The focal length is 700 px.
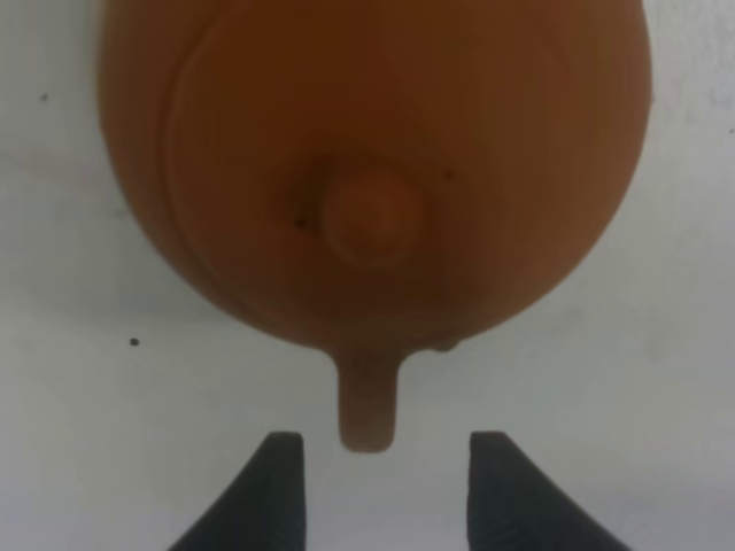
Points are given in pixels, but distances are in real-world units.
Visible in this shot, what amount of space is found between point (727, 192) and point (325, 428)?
0.137 metres

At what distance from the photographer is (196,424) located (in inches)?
8.97

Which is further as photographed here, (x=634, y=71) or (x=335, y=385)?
(x=335, y=385)

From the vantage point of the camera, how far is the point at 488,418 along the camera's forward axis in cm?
22.6

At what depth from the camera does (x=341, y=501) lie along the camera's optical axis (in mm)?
250

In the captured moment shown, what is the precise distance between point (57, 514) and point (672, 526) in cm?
22.2

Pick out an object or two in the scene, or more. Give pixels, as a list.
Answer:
- teapot (368,149)

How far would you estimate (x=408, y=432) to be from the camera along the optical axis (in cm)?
23.0

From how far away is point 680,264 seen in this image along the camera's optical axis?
7.54 inches

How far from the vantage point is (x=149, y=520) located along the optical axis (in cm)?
25.6

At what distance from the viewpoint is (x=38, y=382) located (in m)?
0.218

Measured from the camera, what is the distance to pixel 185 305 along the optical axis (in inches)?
7.91

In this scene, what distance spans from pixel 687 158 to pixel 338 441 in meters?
0.136

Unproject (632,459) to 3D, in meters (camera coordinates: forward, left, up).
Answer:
(0.236, -0.089, -0.063)

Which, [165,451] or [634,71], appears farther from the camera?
[165,451]

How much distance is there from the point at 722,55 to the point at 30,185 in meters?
0.169

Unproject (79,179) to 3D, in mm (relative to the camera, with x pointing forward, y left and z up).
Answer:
(178, 72, 23)
